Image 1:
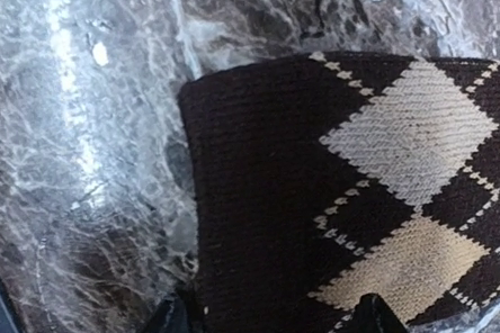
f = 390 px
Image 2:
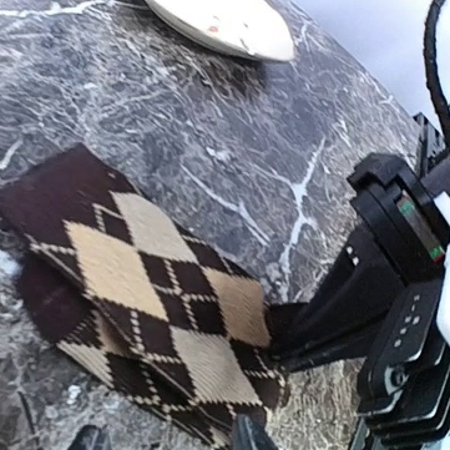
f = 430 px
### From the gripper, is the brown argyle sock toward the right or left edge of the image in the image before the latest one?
right

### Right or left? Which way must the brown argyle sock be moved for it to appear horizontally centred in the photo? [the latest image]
right

